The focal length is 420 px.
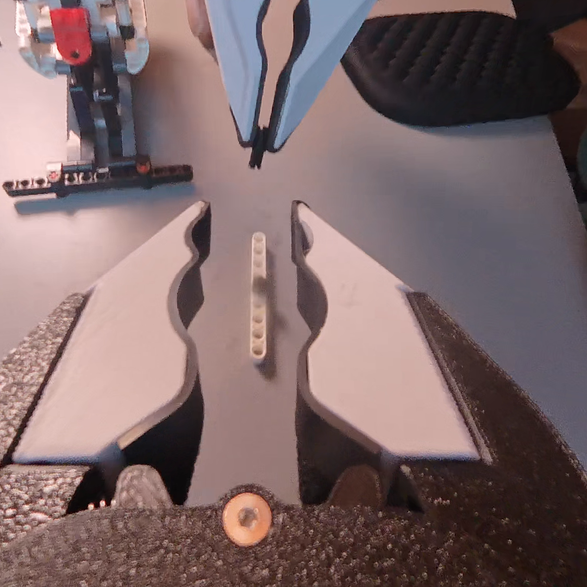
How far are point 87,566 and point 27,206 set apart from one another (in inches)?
8.98

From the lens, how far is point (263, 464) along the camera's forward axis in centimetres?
18.2

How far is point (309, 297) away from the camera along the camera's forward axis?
0.351 feet

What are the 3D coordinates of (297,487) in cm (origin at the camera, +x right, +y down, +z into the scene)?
(0.0, 7.7, 18.1)

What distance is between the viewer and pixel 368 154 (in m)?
0.282

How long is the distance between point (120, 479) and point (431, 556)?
0.041 metres

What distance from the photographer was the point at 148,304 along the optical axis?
0.296ft

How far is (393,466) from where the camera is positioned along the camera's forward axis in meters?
0.067

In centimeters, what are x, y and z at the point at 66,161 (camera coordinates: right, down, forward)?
(-14.1, -8.2, 24.0)

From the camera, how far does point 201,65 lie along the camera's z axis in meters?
0.303

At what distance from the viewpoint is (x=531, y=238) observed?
0.267 meters

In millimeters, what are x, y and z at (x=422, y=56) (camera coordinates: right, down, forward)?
(97, -183, 315)

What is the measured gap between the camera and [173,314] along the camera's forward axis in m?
0.088

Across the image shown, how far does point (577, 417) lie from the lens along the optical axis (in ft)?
0.707
